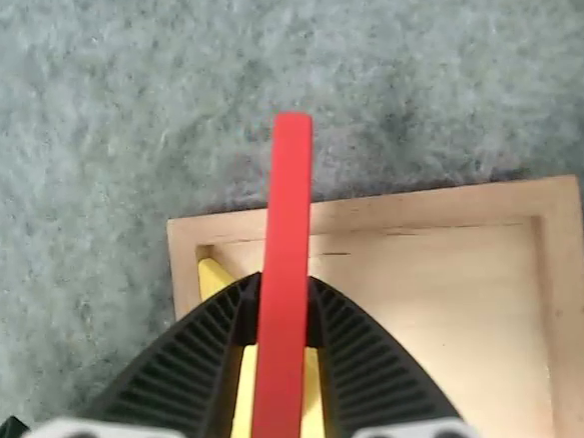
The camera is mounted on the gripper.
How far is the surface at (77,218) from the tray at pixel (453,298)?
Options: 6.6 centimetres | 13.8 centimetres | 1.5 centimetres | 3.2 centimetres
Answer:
13.8 centimetres
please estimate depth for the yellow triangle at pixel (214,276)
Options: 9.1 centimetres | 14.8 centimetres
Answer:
14.8 centimetres
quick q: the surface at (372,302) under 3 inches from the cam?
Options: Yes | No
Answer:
No
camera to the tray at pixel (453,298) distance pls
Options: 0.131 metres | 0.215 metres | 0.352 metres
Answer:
0.131 metres
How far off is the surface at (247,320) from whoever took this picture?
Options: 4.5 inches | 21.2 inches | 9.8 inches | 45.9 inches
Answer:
4.5 inches
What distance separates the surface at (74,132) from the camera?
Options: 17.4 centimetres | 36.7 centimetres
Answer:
17.4 centimetres
